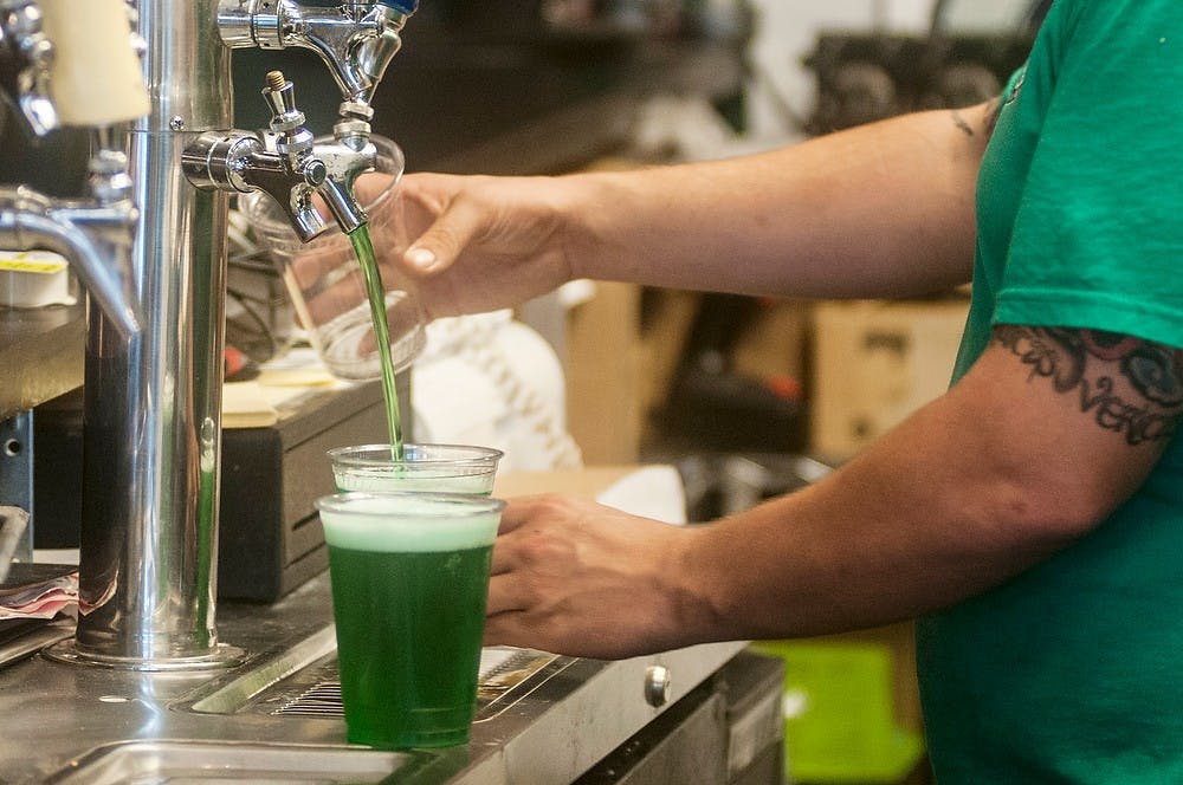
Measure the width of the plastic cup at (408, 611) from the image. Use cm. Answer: 8cm
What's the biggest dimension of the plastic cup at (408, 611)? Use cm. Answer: 14cm
